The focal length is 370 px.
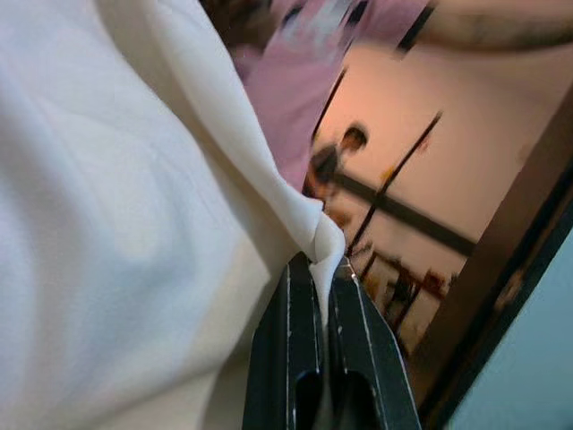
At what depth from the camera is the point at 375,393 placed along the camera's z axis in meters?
0.063

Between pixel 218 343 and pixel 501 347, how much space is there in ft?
2.151

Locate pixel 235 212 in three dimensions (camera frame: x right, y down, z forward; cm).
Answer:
(-1.4, 0.0, 10.1)

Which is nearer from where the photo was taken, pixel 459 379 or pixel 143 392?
pixel 143 392

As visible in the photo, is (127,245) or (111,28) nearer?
(127,245)

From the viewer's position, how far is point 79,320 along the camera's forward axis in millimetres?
63

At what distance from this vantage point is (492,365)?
59.5 centimetres

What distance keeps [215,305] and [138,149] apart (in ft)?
0.138

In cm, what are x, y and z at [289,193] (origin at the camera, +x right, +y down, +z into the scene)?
(0.0, -0.5, 9.4)

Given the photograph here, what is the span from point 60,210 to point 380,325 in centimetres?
6.6

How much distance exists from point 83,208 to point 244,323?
1.85 inches

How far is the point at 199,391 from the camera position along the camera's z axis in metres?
0.080

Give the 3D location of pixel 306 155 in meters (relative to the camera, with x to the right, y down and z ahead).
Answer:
(0.038, -0.121, 0.758)

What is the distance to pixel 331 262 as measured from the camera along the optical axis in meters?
0.084

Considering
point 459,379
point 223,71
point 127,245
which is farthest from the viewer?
point 459,379

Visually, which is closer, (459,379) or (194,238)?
(194,238)

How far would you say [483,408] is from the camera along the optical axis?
593mm

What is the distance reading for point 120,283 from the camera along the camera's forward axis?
68 millimetres

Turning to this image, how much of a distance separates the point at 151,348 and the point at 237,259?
0.104 ft

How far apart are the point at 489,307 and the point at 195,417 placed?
0.705 meters

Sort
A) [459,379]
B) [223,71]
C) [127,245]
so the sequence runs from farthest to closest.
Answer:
[459,379] > [223,71] > [127,245]

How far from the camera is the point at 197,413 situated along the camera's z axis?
7.7 cm

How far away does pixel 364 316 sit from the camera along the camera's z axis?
0.245ft
